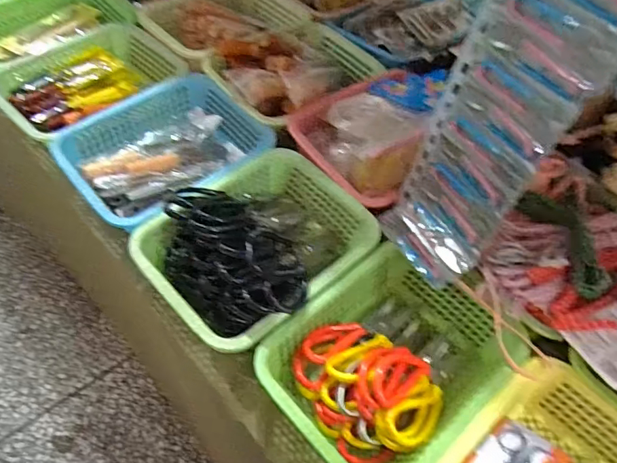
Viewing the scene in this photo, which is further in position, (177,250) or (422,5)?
(422,5)

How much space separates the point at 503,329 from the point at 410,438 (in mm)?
181

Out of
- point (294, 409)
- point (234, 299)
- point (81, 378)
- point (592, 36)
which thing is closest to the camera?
point (592, 36)

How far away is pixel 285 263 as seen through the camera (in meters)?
0.640

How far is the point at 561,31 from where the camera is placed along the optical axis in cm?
47.5

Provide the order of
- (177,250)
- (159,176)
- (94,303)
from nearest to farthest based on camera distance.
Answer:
1. (177,250)
2. (159,176)
3. (94,303)

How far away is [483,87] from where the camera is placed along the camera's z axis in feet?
1.865

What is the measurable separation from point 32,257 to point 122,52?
551mm

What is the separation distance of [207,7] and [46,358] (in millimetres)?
809

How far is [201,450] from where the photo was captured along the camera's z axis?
911 millimetres

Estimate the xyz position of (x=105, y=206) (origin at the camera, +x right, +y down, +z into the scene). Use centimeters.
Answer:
(-28.8, -3.5, 67.1)

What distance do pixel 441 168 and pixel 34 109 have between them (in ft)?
2.201

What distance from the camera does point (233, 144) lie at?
854 mm

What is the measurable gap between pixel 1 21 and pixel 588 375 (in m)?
1.193

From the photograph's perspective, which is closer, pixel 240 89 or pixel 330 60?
pixel 240 89

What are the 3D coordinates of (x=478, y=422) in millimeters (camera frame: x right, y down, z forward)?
(185, 212, 566)

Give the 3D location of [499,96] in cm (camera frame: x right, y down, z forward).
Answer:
(20.0, -14.2, 55.2)

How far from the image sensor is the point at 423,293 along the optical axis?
72.8 centimetres

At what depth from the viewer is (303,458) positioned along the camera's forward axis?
582 millimetres

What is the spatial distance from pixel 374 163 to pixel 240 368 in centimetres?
33.1

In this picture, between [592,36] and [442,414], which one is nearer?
[592,36]

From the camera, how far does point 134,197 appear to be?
0.716 m

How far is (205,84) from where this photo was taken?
847 millimetres
